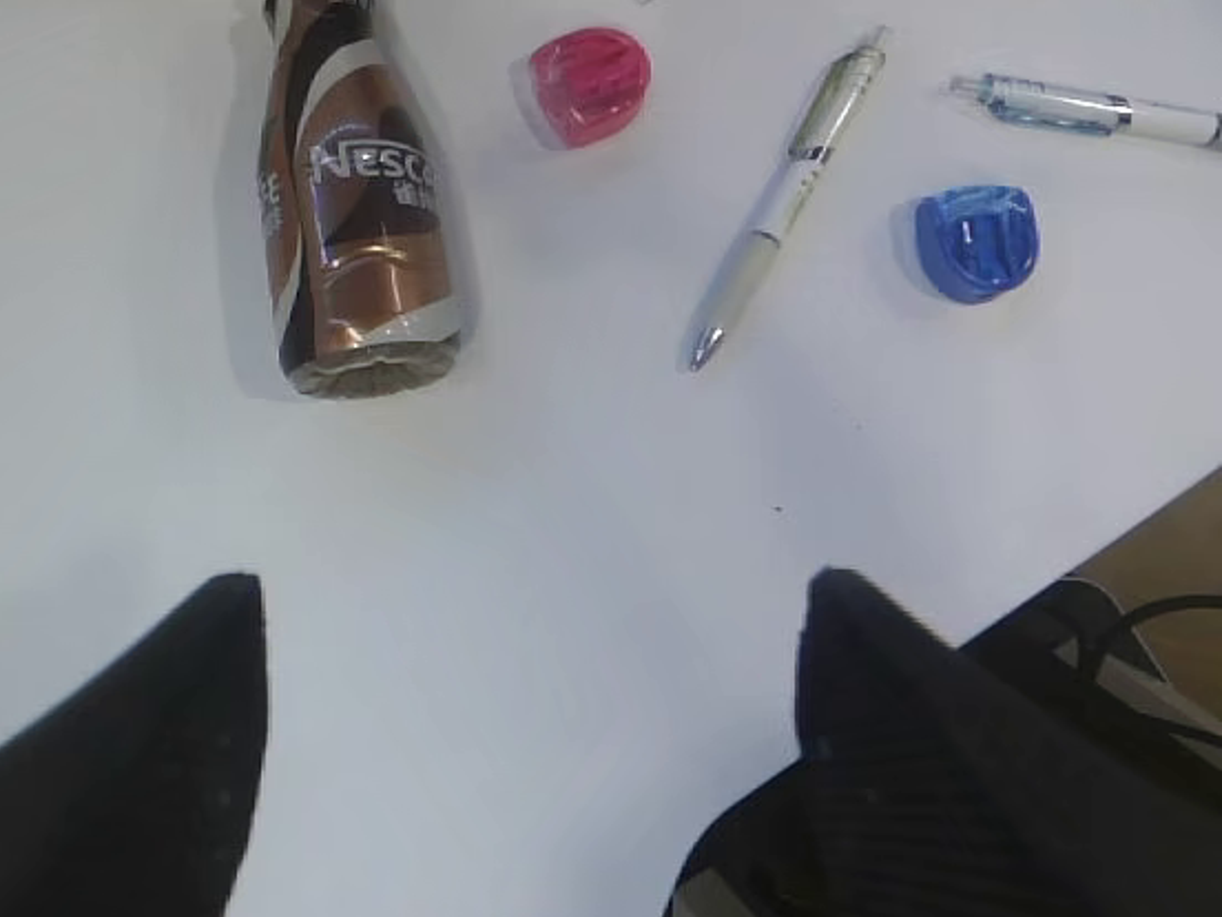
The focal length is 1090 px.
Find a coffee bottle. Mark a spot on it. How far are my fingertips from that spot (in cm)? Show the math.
Where the fingertips would meet: at (535, 650), depth ~ 12.0 cm
Coffee bottle: at (359, 266), depth ~ 32.9 cm
Ahead = object depth - fingertip depth = 32.9 - 12.0 = 20.9 cm
Right of the fingertips ~ -4.9 cm
Down from the fingertips ~ -6.1 cm
Total distance = sqrt(ahead**2 + right**2 + down**2) = sqrt(20.9**2 + (-4.9)**2 + (-6.1)**2) = 22.3 cm
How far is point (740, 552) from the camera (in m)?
0.372
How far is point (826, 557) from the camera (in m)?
0.372
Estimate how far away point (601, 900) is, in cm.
34.9
